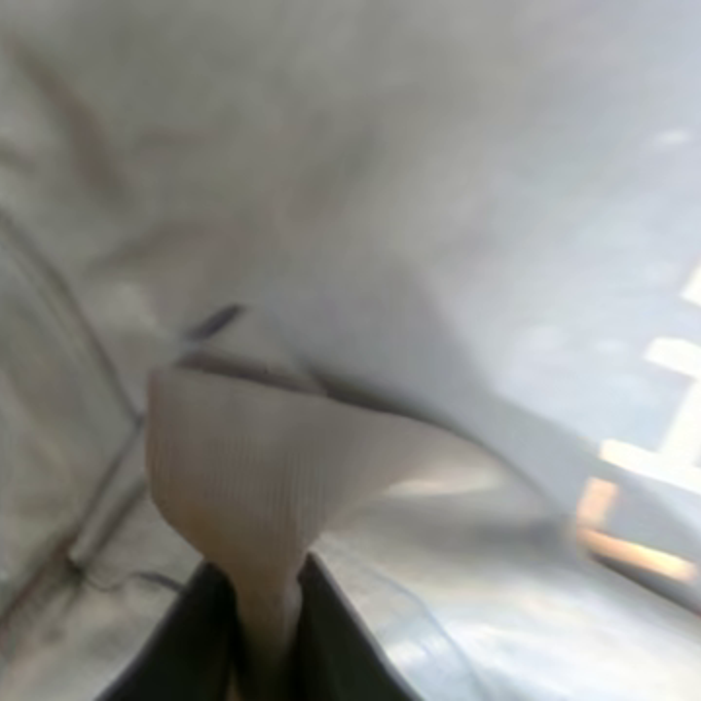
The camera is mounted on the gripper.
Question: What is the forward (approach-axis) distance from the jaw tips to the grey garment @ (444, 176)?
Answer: Roughly 5.5 cm.

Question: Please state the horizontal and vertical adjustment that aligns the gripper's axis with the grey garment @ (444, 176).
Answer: It's 3.5 cm to the right and 4.9 cm up in the gripper's frame.

